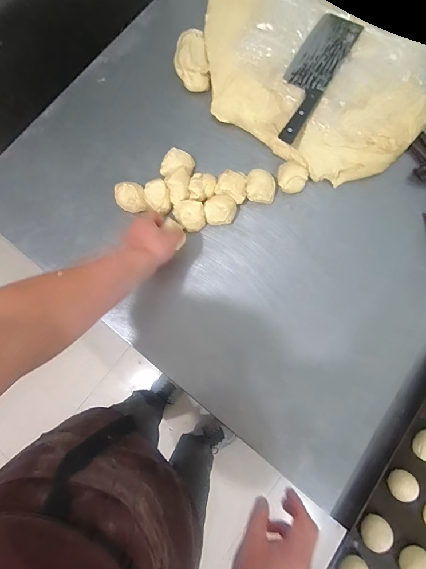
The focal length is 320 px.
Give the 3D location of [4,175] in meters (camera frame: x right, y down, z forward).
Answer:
(-0.420, -0.220, 0.648)

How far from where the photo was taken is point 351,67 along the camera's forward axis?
595 millimetres

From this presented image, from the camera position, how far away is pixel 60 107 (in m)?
0.682

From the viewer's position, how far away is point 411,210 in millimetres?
618

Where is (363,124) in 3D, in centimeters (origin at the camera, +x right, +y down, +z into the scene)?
(27.4, -29.1, 58.4)

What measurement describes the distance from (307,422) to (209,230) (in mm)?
385

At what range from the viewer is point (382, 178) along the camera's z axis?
632 millimetres

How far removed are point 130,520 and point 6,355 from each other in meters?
0.258

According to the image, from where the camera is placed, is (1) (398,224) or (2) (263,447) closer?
(2) (263,447)

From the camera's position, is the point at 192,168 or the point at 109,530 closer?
the point at 109,530

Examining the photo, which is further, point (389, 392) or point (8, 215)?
point (8, 215)

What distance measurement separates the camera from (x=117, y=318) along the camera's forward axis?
586 mm

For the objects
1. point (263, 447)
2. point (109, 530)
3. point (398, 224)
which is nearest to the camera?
point (109, 530)

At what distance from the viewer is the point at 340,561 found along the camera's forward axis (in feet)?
1.663

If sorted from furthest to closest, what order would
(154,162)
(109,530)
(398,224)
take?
(154,162)
(398,224)
(109,530)

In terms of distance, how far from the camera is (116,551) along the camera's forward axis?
348 mm

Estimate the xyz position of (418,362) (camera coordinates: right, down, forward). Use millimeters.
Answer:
(367, 140, 575)

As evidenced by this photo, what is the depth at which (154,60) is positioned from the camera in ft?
2.282

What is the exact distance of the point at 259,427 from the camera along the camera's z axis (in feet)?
1.871

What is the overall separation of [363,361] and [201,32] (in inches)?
28.70

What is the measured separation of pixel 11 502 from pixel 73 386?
40.39 inches

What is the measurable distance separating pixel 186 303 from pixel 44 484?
34.4 centimetres

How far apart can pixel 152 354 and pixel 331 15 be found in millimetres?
742
